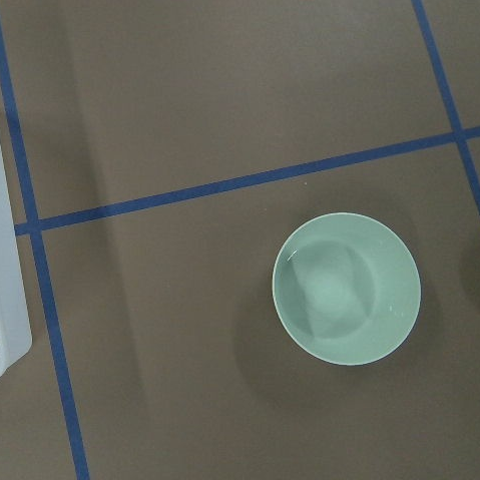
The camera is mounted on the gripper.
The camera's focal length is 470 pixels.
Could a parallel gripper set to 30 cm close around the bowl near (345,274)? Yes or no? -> yes
